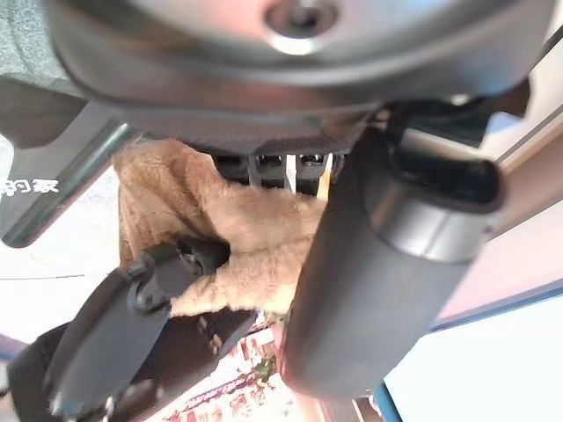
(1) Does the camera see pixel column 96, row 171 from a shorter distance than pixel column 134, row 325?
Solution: no
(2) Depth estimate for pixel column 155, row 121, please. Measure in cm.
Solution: around 6.0 cm
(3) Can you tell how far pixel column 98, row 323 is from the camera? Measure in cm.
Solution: around 15.0 cm
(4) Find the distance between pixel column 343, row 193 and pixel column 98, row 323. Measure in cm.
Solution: around 16.4 cm
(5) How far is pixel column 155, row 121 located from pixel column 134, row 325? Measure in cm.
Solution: around 14.9 cm
